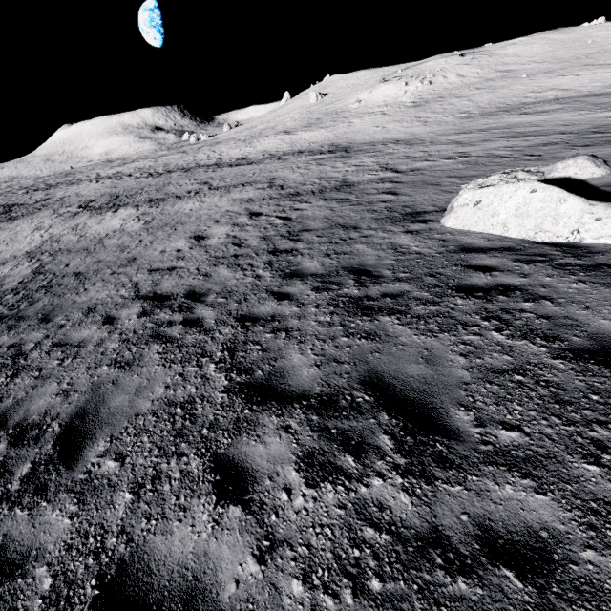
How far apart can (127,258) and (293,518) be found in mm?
12198

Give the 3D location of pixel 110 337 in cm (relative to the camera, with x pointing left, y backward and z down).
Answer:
(402, -630, 66)

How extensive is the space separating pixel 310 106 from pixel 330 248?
2807 inches

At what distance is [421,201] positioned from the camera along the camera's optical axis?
1172 centimetres

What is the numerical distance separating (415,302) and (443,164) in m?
14.9

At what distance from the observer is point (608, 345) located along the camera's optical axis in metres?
3.64

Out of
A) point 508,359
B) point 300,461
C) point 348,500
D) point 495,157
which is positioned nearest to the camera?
point 348,500

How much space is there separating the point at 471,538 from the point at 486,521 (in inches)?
7.3

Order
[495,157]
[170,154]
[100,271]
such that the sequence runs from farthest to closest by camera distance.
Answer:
[170,154], [495,157], [100,271]

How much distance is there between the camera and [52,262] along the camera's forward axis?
13.3 meters

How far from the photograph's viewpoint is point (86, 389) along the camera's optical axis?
188 inches

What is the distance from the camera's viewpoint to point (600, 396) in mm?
3039

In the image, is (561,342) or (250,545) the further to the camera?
(561,342)

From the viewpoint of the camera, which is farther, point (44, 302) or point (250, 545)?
point (44, 302)

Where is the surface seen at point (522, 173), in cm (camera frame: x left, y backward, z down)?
(-815, -1146, -496)

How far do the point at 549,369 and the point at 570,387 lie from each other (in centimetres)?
29

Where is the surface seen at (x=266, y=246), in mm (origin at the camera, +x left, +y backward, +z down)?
(1287, -10172, -1955)

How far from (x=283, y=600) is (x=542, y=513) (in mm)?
1968

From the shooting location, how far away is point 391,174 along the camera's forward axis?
17.0 metres

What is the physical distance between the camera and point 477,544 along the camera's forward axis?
216 cm

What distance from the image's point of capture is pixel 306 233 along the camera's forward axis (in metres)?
10.8

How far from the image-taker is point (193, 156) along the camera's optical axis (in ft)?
168

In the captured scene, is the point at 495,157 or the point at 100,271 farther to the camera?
the point at 495,157
